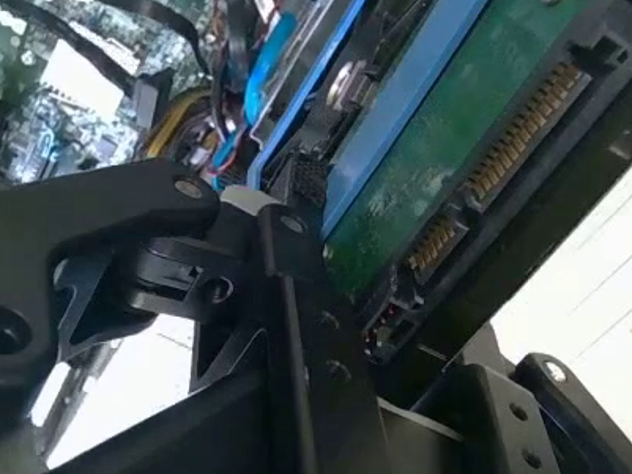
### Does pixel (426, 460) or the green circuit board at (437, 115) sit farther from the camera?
the green circuit board at (437, 115)

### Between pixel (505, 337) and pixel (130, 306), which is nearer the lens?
pixel (130, 306)

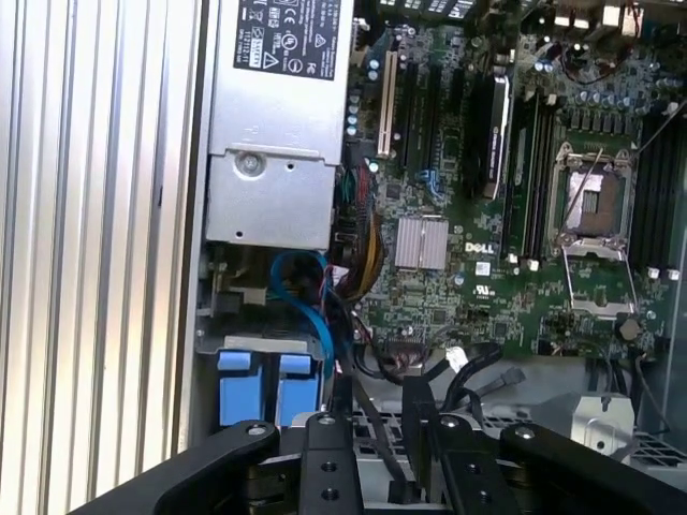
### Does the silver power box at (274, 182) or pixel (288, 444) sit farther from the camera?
the silver power box at (274, 182)

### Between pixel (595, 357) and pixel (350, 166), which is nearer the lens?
pixel (350, 166)

